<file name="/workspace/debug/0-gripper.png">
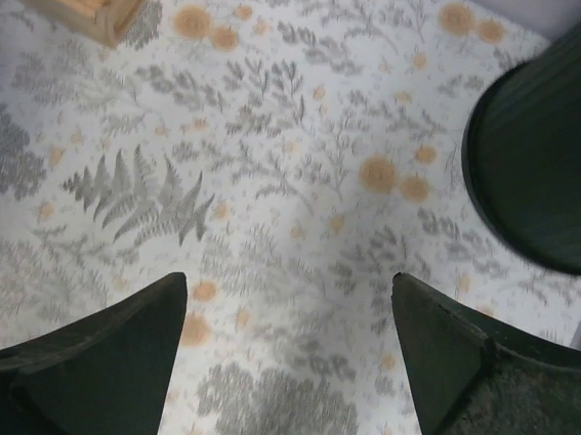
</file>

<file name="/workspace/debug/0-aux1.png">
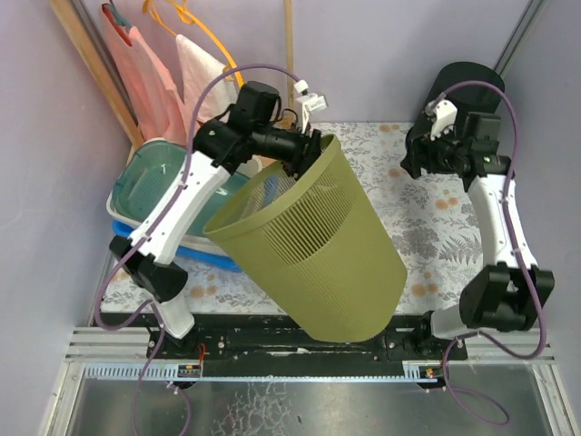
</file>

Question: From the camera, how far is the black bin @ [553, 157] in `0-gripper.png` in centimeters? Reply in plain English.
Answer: The distance between the lens and the black bin @ [553, 157] in `0-gripper.png` is 30.4 centimeters.

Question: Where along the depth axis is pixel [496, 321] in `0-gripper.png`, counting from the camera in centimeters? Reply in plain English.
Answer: Judging by eye, pixel [496, 321] in `0-gripper.png` is 9.5 centimeters from the camera.

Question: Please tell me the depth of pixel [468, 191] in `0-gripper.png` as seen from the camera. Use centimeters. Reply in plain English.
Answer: Pixel [468, 191] in `0-gripper.png` lies at roughly 40.8 centimeters from the camera.

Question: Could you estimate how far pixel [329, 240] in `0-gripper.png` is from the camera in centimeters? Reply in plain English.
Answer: The photo places pixel [329, 240] in `0-gripper.png` at a depth of 40.1 centimeters.

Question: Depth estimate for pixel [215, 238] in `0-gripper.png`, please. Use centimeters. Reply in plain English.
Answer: Relative to the camera, pixel [215, 238] in `0-gripper.png` sits at a depth of 40.0 centimeters.

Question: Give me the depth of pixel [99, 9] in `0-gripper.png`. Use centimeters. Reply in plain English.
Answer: The camera is separated from pixel [99, 9] in `0-gripper.png` by 39.1 centimeters.

